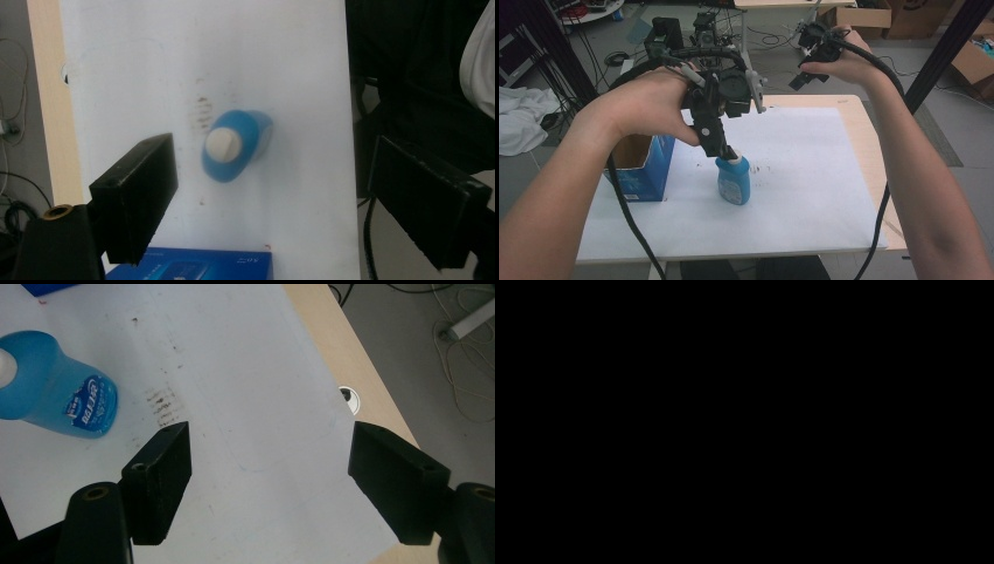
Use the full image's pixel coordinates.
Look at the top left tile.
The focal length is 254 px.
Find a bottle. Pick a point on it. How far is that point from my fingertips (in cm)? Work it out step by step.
Where the fingertips would meet: at (268, 157), depth ≈ 11.4 cm
Bottle: at (236, 145), depth ≈ 23.3 cm
Forward = object depth − fingertip depth = 23.3 − 11.4 = 11.9 cm
Right of the fingertips ≈ -2.0 cm
Down from the fingertips ≈ -0.3 cm
Straight-line distance = √(forward² + right² + down²) = √(11.9² + (-2.0)² + (-0.3)²) = 12.1 cm
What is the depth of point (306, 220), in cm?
41.7
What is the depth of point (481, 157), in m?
0.431
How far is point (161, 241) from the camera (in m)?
0.469
